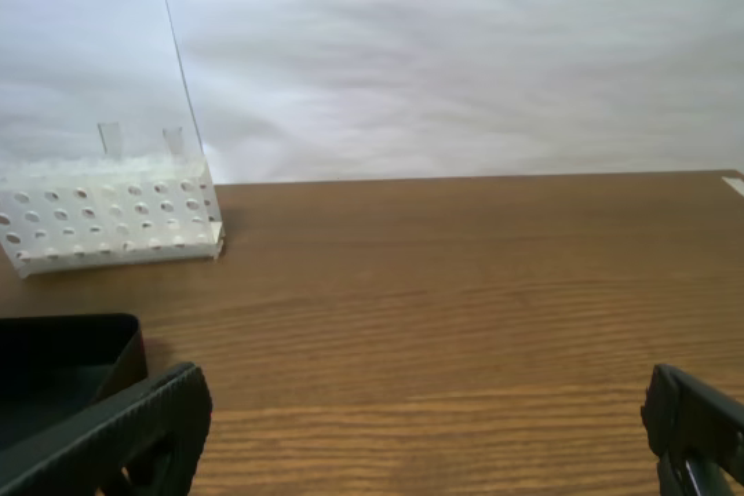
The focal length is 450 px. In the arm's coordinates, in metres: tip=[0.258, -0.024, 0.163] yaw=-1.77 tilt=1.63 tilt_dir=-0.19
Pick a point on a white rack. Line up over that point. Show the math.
White rack: pixel (112, 211)
Spot straight below the gripper: below the image
Offset right in the image ≈ -0.312 m
Offset up in the image ≈ 0.285 m
Image right, in the arm's axes = (cos(yaw), sin(yaw)) = (cos(-1.77), sin(-1.77)) = (-0.198, -0.980)
Image up, in the arm's axes = (-sin(yaw), cos(yaw)) = (0.980, -0.198)
Move = offset right · image right + offset up · image up = -0.312 · (-0.198, -0.980) + 0.285 · (0.980, -0.198) = (0.341, 0.249) m
Goal = tip + move = (0.258, -0.024) + (0.341, 0.249) = (0.599, 0.225) m
Distance to move = √(0.341² + 0.249²) = 0.422 m
Already lined up (within 0.02 m)? 0.422 ≥ 0.02, so no
